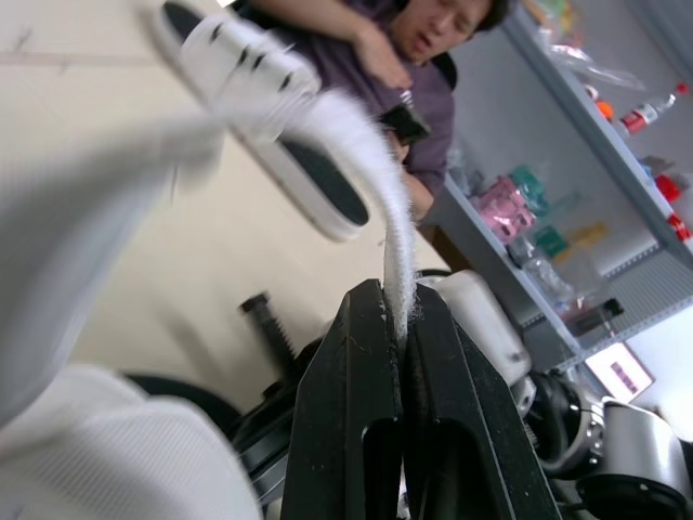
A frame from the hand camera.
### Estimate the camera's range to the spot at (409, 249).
7.5 cm.

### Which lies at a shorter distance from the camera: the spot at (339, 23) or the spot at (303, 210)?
The spot at (303, 210).

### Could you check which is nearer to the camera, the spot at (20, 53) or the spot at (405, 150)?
The spot at (20, 53).

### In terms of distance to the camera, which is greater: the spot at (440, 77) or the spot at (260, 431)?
The spot at (440, 77).

